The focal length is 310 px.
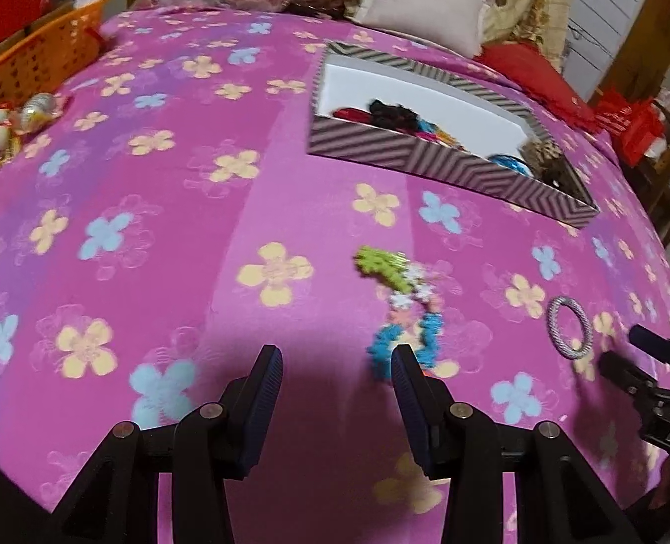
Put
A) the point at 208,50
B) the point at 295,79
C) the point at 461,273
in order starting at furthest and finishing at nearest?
1. the point at 208,50
2. the point at 295,79
3. the point at 461,273

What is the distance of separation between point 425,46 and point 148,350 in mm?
720

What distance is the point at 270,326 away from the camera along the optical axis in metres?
0.153

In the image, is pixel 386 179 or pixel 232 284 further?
pixel 386 179

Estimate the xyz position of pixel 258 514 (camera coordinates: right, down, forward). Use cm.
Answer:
(-3.5, 10.9, 10.2)

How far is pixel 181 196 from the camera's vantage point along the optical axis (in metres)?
0.185

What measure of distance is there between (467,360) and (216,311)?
145 mm

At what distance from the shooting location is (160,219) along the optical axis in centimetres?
17.3

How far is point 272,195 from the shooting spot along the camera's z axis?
0.656 feet

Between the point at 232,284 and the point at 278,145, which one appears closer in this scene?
the point at 232,284

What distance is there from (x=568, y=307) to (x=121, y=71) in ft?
1.969

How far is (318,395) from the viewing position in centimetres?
13.9

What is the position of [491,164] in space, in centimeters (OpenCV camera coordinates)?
(13.0, -9.0, 21.9)

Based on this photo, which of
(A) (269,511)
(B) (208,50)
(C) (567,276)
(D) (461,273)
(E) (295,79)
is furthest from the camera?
(B) (208,50)

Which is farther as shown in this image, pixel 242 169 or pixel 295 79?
pixel 295 79

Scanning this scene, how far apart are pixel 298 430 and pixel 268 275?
0.278ft

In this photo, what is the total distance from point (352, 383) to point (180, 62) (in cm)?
38.9

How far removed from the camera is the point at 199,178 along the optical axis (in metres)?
0.197

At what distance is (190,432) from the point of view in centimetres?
6.5

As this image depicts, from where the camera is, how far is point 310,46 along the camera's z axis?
35.3cm

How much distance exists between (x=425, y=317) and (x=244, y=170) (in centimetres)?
16.0

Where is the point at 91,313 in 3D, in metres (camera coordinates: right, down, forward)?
(-0.138, 0.023, 0.131)

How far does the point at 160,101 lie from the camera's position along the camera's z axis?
0.245 m
